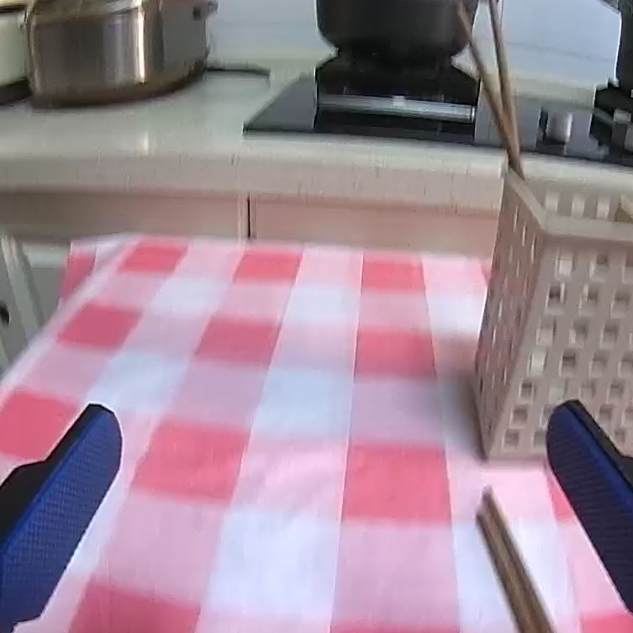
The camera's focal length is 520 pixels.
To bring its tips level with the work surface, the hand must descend 13 cm.
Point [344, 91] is 12 cm above the work surface.
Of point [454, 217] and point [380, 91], point [454, 217] is lower.
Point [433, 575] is 0 cm above the work surface.
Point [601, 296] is 12 cm above the work surface.
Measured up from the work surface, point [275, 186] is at 7 cm.
